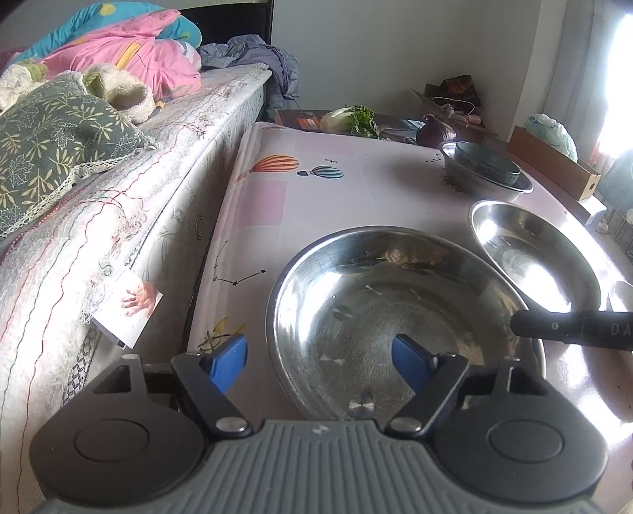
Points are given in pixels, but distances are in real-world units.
### How far is the spot at (397, 78) located from the spot at (192, 293)? Tell me briefly.
Around 73.3in, point to point.

### does the spot at (397, 78) sit closer to the lens than the spot at (550, 325) does
Reply YES or NO.
NO

### What's the straight distance from the spot at (488, 122) over to the spot at (224, 80)? Tell me briefly.
Straight line: 59.2in.

### The spot at (442, 357) to the spot at (550, 325), how far? Tell me briefly.
Roughly 4.7in.

